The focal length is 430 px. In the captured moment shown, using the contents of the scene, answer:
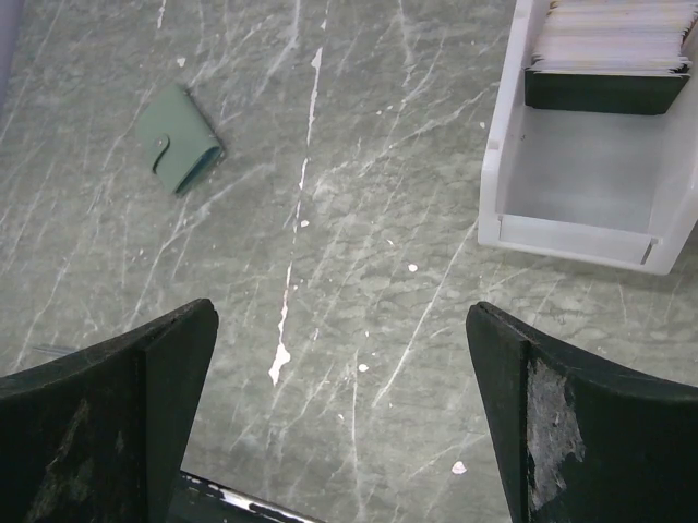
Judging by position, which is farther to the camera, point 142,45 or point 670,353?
point 142,45

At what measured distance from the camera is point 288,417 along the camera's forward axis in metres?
0.38

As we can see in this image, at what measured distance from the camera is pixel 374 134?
38.7 centimetres

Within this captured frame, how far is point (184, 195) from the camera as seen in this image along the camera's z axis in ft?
1.51

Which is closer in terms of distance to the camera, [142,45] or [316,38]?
[316,38]

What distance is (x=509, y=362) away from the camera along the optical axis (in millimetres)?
108

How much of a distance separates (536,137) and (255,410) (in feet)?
1.11

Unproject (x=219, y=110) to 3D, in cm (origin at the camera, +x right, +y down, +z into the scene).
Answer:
(-14.7, -15.9, 45.8)

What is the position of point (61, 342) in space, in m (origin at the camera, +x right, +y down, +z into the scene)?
(-0.351, 0.100, 0.504)

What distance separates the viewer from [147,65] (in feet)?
1.66

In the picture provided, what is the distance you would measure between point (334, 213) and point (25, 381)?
0.32 m

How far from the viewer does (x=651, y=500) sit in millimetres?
61

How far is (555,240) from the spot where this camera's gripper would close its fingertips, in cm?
19.5

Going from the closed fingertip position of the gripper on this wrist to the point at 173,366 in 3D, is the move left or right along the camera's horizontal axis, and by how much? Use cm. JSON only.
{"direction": "left", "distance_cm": 4.7}

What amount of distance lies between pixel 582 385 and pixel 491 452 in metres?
0.28

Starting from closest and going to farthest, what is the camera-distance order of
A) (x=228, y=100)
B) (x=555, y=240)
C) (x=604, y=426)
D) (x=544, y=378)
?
(x=604, y=426), (x=544, y=378), (x=555, y=240), (x=228, y=100)

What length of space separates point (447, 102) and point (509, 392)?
0.31 meters

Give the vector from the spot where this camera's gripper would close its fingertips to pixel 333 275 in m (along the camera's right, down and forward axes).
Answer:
(-0.018, -0.002, 0.236)

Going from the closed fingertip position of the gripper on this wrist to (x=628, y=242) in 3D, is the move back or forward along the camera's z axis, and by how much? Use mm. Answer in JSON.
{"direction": "forward", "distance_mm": 118}

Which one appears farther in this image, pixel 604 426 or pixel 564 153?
pixel 564 153

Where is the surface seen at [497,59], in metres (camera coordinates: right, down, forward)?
(0.117, -0.166, 0.354)

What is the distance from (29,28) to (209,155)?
415 mm

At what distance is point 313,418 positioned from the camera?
1.232 ft

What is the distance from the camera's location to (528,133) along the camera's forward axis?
337 millimetres

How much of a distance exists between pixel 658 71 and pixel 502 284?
170mm

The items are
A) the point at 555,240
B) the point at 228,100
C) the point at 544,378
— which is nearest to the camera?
the point at 544,378

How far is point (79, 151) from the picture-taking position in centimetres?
53.4
